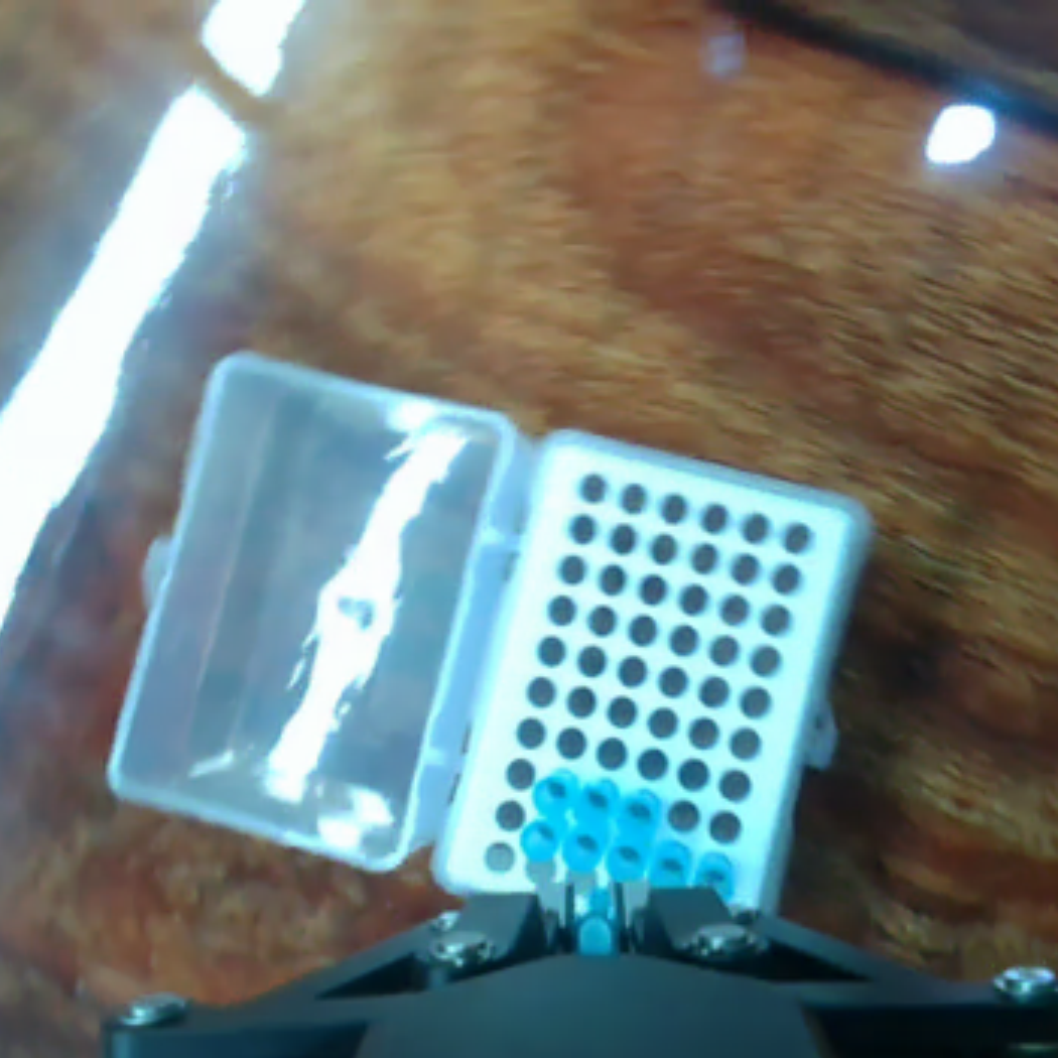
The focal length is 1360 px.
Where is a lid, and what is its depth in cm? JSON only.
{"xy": [327, 600], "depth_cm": 40.2}
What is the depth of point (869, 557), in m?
0.393
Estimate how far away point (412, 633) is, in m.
0.400
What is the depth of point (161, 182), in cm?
41.3
